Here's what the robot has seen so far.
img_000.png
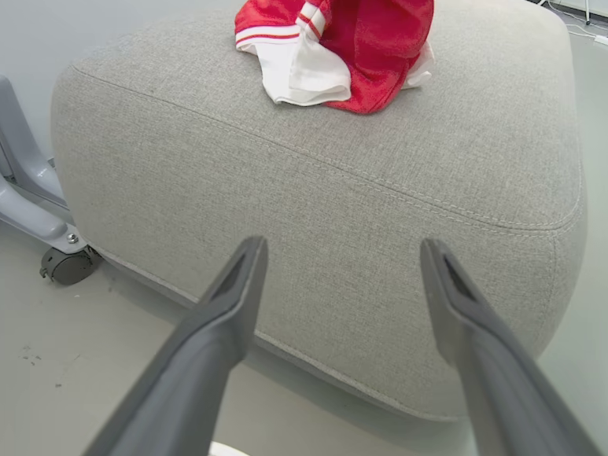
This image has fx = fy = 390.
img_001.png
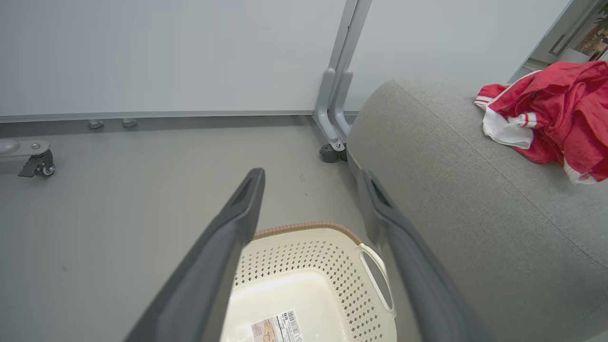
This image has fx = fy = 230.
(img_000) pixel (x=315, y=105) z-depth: 32.4 cm.
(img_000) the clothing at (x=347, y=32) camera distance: 30.6 cm.
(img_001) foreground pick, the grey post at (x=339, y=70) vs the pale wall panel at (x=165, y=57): The pale wall panel.
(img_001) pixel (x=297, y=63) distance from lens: 68.8 cm.
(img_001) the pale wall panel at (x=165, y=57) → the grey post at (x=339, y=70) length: 49.7 cm.
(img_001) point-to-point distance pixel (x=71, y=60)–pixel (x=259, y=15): 43.8 cm.
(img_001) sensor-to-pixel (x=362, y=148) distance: 58.4 cm.
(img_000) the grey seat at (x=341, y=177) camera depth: 29.5 cm.
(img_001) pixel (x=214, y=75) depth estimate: 62.7 cm.
